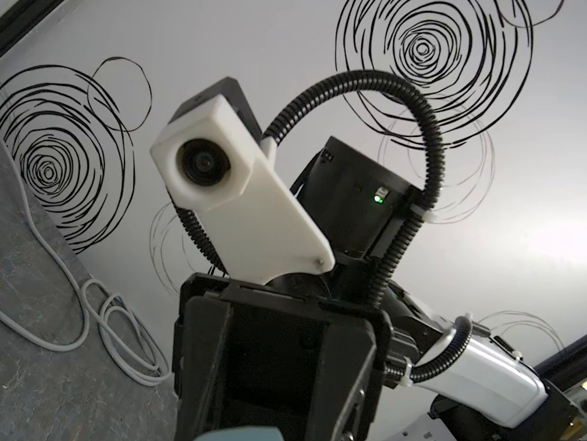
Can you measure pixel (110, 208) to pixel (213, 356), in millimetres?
Roughly 611 millimetres.

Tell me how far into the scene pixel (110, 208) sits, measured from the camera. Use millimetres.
Roughly 677 millimetres.

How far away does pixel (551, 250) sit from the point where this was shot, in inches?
Roughly 29.3 inches.

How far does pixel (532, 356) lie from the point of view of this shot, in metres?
Roughly 0.746 metres.

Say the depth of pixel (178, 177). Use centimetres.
Roughly 15.3 centimetres.

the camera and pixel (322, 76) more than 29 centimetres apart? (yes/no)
Yes.

